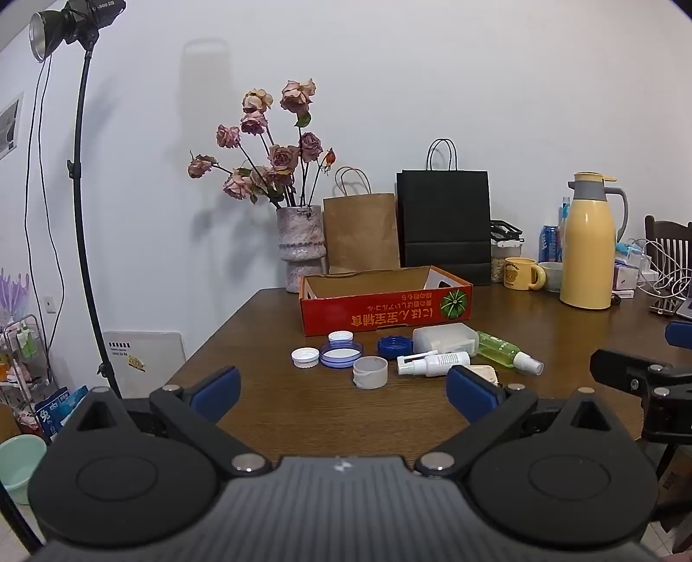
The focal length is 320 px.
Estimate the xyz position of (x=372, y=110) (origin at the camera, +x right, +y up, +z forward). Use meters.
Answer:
(0.085, 0.547, 0.880)

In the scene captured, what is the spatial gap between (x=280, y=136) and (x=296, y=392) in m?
0.800

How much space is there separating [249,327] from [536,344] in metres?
0.551

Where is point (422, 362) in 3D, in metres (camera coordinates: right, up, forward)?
(0.103, -0.098, 0.407)

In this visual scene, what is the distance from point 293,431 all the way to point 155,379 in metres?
1.083

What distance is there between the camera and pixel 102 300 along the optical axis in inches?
41.48

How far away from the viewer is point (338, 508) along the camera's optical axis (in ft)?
0.152

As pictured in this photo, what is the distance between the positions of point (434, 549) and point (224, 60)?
1218mm

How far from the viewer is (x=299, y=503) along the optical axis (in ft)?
0.154

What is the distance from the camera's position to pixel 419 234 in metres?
0.857

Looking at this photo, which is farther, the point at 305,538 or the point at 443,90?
the point at 443,90

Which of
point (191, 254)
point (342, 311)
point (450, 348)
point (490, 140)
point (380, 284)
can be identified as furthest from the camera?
point (191, 254)

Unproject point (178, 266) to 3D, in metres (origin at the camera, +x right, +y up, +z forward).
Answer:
(-0.574, 0.078, 1.015)

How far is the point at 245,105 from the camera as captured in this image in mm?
681

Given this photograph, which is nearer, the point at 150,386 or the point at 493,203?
the point at 493,203

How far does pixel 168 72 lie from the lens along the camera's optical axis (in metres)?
0.842

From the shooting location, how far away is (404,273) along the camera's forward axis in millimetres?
807

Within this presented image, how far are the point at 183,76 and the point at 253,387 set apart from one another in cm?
107.9

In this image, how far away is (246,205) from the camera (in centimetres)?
96.3

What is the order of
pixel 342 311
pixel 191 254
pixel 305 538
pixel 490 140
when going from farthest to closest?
pixel 191 254, pixel 490 140, pixel 342 311, pixel 305 538

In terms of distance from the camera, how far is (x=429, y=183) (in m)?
0.831

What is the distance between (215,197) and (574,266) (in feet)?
3.409

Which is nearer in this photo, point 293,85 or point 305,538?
point 305,538
